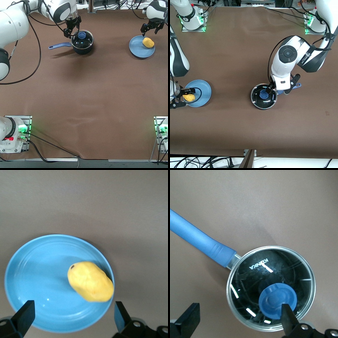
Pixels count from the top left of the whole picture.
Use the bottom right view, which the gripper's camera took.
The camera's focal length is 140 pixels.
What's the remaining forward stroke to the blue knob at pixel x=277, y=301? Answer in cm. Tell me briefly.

Still 5.5 centimeters.

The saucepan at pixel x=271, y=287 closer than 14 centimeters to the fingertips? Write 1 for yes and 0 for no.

1

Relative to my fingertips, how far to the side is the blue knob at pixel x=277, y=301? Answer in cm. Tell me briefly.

It comes to 5.5 centimeters to the right.

